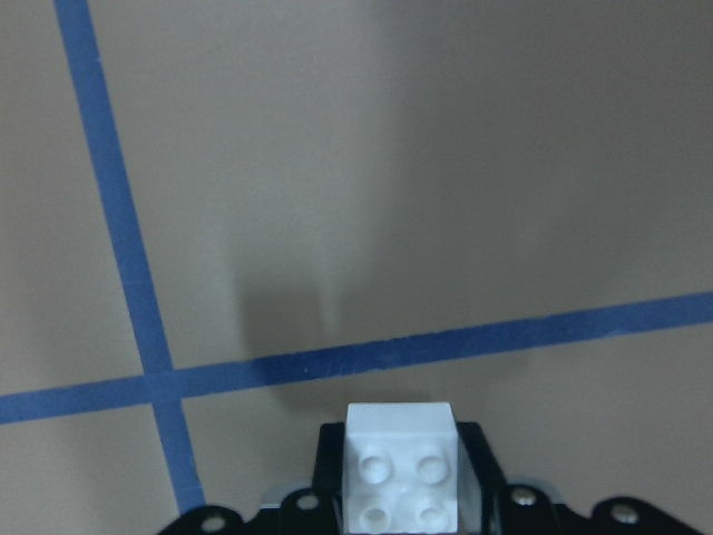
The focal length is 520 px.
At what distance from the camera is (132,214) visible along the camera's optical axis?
162 mm

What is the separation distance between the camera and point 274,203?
160 mm

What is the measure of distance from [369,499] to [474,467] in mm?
31

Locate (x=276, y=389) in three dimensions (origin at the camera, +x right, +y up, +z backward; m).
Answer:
(-0.027, -0.040, -0.172)

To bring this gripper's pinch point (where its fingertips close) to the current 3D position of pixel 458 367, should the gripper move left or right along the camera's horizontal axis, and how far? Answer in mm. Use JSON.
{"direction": "right", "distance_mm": 20}

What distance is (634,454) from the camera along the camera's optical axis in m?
0.172

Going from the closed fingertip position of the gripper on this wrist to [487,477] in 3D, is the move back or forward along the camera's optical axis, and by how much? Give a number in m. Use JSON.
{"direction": "back", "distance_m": 0.036}

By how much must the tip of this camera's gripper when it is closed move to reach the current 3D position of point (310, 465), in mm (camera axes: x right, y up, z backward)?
(-29, -10, -18)

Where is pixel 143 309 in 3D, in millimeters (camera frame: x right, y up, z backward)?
(-70, -13, -167)

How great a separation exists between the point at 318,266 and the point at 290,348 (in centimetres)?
2.9

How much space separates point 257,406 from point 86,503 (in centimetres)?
7.3

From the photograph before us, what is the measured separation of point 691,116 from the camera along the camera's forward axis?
0.152 m

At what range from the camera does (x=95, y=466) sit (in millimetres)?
179

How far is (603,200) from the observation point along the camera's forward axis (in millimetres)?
157

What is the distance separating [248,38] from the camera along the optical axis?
0.492 feet

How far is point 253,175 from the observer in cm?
15.9

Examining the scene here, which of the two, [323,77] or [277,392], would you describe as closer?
[323,77]

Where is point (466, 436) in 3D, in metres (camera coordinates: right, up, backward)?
(0.030, -0.047, -0.146)

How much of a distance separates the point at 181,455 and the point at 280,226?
3.42 inches

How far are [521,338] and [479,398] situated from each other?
2.4cm

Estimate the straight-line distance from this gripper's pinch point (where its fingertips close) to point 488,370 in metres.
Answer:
0.039

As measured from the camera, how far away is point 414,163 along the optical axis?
0.514 feet

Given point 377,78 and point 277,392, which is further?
point 277,392

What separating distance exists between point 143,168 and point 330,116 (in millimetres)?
60
